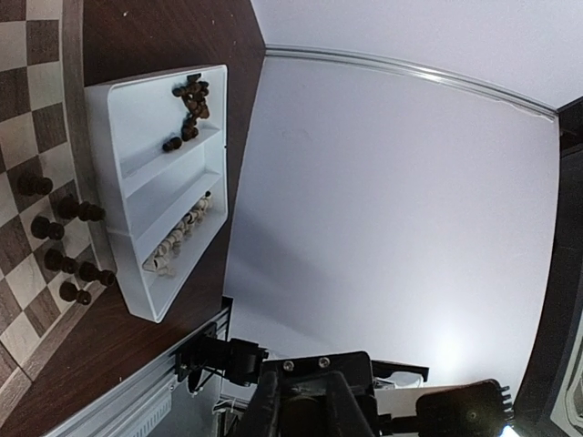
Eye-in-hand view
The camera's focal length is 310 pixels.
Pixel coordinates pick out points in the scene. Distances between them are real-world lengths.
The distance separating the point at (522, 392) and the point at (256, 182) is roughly 3.014 metres.
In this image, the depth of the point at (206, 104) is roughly 0.440 metres.
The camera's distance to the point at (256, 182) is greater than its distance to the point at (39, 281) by 0.628 metres.
